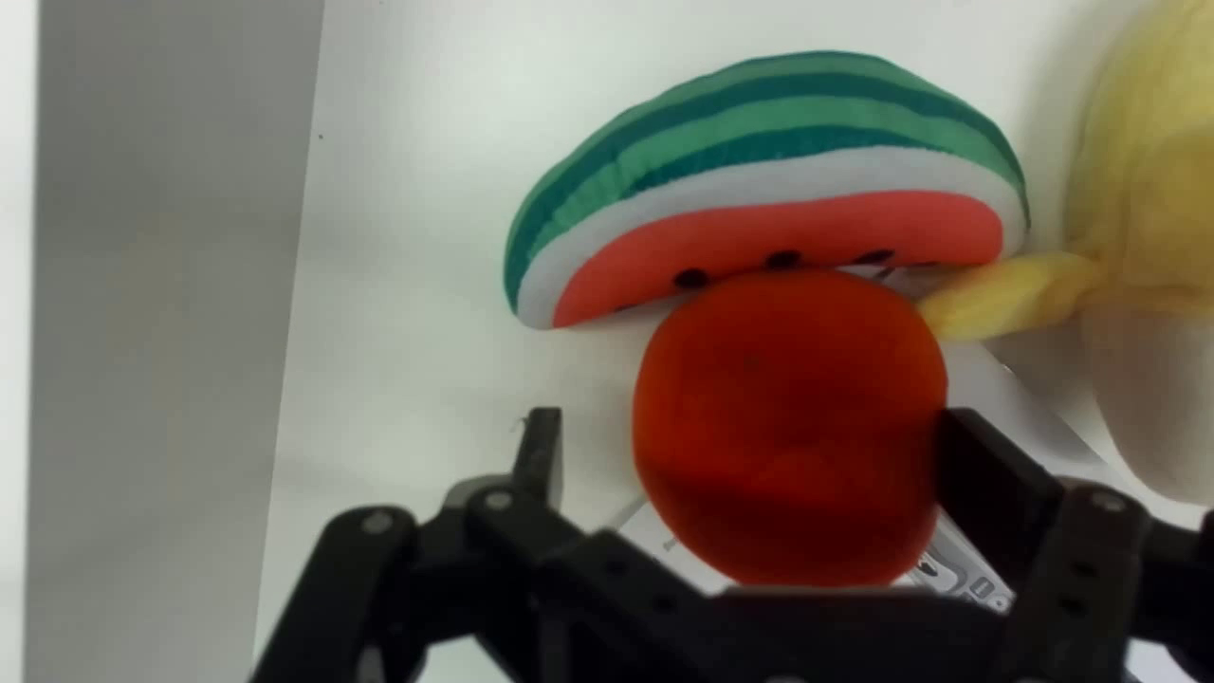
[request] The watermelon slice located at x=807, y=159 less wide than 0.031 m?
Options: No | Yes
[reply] No
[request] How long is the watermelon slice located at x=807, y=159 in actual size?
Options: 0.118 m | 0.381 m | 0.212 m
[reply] 0.118 m
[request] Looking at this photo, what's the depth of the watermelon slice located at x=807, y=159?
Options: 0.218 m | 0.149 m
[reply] 0.149 m
